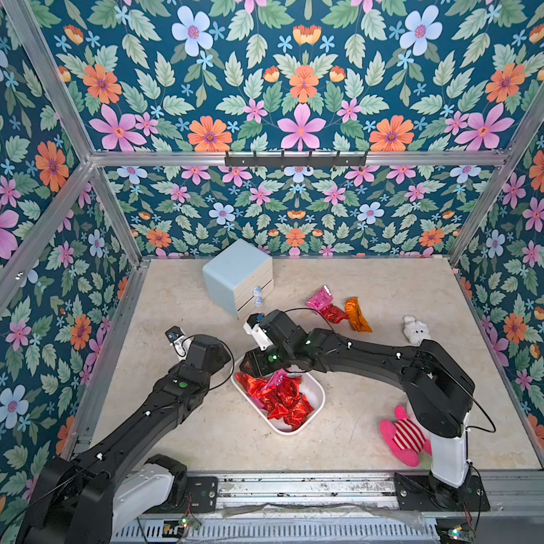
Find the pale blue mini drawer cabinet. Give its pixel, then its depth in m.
(240, 276), 0.969 m
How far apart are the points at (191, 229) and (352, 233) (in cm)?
56.8
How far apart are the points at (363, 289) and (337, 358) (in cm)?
57.2
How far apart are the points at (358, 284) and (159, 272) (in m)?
0.71
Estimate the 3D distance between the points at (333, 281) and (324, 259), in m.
0.12
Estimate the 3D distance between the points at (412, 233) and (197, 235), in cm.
76.7
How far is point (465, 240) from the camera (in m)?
1.17
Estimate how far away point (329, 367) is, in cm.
63.6
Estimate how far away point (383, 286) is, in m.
1.15
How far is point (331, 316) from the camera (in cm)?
103.4
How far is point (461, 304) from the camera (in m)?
1.10
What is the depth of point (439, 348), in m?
0.53
